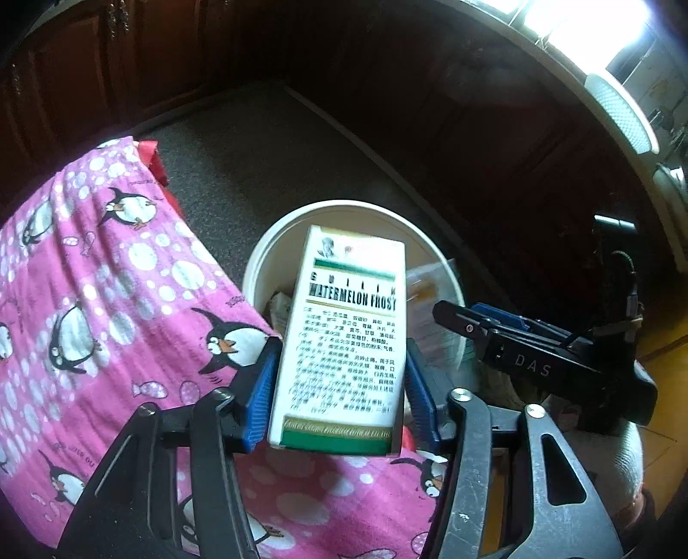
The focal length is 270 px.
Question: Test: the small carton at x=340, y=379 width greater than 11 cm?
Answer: No

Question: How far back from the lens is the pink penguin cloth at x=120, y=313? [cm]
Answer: 12.3 cm

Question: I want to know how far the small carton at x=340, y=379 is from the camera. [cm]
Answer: 9.4 cm

